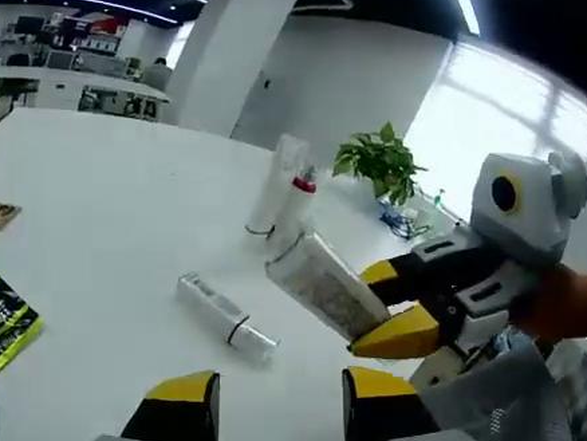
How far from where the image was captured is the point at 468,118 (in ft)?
7.00

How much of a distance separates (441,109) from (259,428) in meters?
2.83

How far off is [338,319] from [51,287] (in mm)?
262

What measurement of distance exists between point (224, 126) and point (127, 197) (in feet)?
9.08

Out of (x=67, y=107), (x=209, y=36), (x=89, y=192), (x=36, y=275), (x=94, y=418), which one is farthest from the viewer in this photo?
(x=209, y=36)

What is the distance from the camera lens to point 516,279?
0.14 m

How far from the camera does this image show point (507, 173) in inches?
5.49

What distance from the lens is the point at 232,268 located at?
1.230 feet

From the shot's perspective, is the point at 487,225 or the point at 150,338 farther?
the point at 150,338

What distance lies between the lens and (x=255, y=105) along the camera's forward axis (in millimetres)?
3550

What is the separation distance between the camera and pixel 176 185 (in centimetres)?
53.5

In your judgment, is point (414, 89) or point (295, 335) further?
point (414, 89)

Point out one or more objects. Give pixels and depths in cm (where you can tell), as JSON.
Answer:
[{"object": "white bottle", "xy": [279, 185], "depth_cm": 40.4}, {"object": "small clear bottle", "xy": [225, 314]}, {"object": "table", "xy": [103, 174], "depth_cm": 43.6}]

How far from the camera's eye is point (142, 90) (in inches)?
85.03

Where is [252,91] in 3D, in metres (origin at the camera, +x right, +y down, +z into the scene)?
(-0.537, -1.778, 3.588)

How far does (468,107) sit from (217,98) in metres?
2.47

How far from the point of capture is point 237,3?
213.2 centimetres

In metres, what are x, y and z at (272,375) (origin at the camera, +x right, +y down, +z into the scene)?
(-0.019, 0.148, 0.242)
